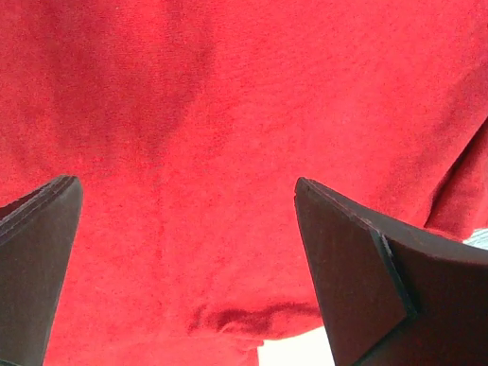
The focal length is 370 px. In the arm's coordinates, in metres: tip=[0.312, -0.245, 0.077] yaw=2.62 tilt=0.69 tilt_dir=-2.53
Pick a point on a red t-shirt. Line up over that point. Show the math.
Red t-shirt: at (189, 62)
Going straight down, the gripper lands at: (152, 147)
Gap right in the picture ≈ 0.020 m
Gap up in the picture ≈ 0.045 m
Picture right, in the arm's axes = (cos(yaw), sin(yaw)) = (cos(2.62), sin(2.62)) = (-0.867, 0.498)
Picture up, in the arm's axes = (-sin(yaw), cos(yaw)) = (-0.498, -0.867)
Move = gap right × picture right + gap up × picture up = 0.020 × (-0.867, 0.498) + 0.045 × (-0.498, -0.867) = (-0.040, -0.029) m
New position = tip + move = (0.312, -0.245) + (-0.040, -0.029) = (0.272, -0.274) m
Length of the move = √((-0.040)² + (-0.029)²) = 0.049 m
Already lined up (within 0.02 m)? 0.049 ≥ 0.02, so no
